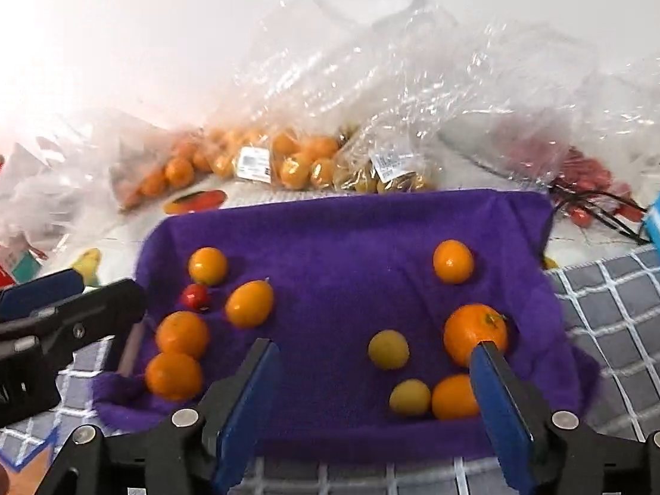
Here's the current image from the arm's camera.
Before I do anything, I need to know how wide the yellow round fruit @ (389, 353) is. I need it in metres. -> 0.028 m.
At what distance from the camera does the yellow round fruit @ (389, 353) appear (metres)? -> 0.237 m.
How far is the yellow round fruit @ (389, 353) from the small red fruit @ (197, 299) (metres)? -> 0.164 m.
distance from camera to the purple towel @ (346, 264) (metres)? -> 0.315 m.
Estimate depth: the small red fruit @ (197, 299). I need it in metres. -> 0.277 m.
